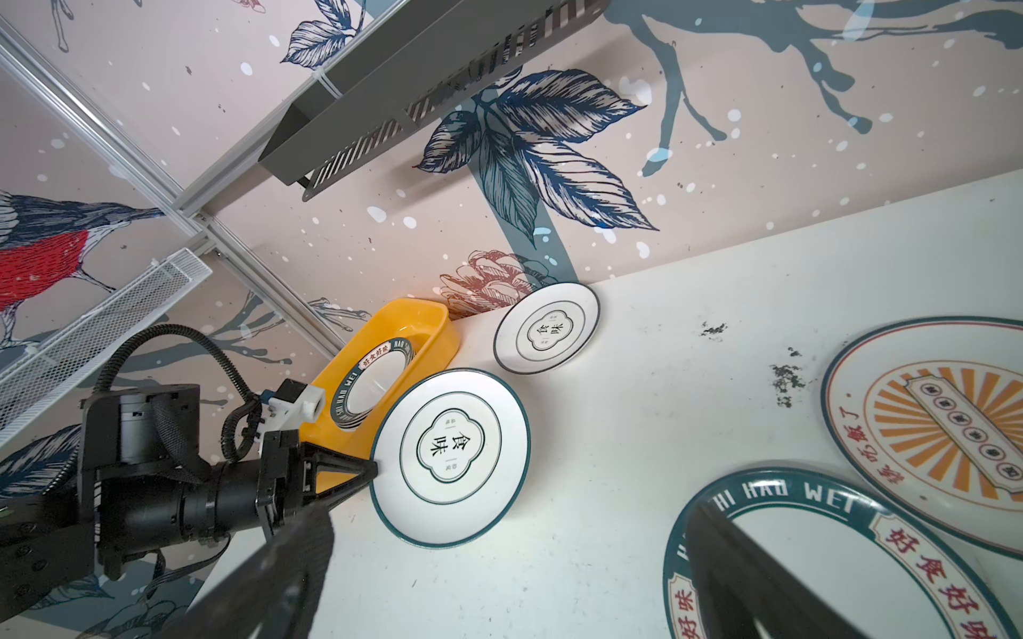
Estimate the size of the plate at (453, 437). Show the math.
True size ≈ 18.2 cm
Edge pixels: (449, 546), (452, 369)
Size in pixels = √((452 − 449)² + (546 − 369)²) = 177 px
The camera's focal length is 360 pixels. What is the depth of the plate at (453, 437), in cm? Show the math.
Distance = focal length × true size ÷ size in pixels = 360 × 18.2 ÷ 177 = 37.0 cm
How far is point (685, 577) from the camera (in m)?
0.276
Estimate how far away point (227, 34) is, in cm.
48.8
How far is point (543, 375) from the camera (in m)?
0.511
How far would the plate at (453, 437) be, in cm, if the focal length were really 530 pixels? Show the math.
Distance = focal length × true size ÷ size in pixels = 530 × 18.2 ÷ 177 = 54.5 cm
